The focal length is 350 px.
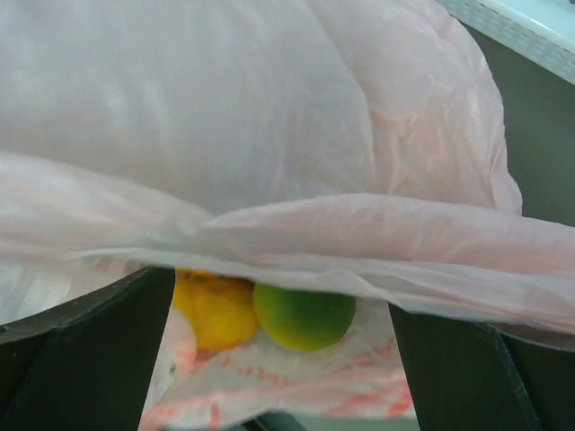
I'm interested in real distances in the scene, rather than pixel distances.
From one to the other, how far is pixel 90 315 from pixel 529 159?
285 mm

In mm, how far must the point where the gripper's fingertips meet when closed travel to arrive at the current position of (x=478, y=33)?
246

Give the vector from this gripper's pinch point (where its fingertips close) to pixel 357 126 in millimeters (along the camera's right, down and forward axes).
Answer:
(49, -82, 84)

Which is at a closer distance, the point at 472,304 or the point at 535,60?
the point at 472,304

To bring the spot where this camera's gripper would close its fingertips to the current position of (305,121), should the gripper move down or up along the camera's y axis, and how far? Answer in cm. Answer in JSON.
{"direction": "up", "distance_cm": 8.6}

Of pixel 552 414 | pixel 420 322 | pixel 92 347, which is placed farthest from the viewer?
pixel 420 322

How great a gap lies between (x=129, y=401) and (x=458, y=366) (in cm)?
9.5

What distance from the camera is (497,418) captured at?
7.3cm

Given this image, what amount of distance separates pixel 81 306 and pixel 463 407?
0.329 feet

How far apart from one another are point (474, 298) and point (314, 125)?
0.558 ft

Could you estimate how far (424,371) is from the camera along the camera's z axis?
10.8cm

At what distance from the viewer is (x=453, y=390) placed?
0.297 ft

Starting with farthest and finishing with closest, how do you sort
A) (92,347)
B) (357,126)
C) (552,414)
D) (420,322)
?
(357,126), (420,322), (92,347), (552,414)

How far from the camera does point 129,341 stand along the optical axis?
0.346 ft

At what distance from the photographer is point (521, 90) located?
10.01 inches

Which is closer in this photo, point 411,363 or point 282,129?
point 411,363

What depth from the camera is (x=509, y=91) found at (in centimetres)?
25.7

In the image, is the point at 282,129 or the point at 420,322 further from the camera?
the point at 282,129

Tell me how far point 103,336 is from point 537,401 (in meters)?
0.096

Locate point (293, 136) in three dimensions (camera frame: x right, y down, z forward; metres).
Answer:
(0.003, -0.056, 0.239)

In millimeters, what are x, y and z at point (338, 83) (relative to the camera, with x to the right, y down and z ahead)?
(33, -93, 240)

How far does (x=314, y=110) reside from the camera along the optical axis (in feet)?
0.788

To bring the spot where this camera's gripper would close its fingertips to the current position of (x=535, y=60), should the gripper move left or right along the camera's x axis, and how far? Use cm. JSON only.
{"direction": "right", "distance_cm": 17.9}

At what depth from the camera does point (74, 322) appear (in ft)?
0.263

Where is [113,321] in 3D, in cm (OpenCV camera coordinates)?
(-4.8, 2.8, 9.5)

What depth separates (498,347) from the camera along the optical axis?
0.237ft

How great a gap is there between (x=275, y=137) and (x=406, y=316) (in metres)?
0.154
